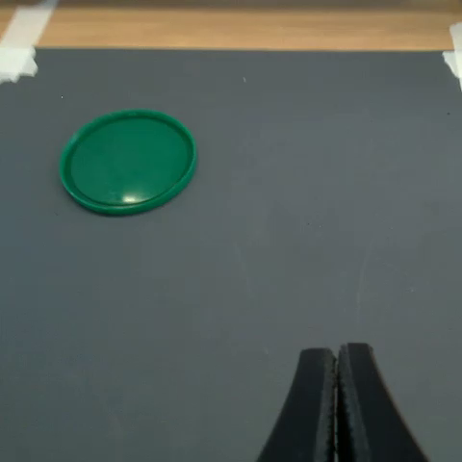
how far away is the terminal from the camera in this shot about 39.0 centimeters
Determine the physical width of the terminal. about 8.8 centimeters
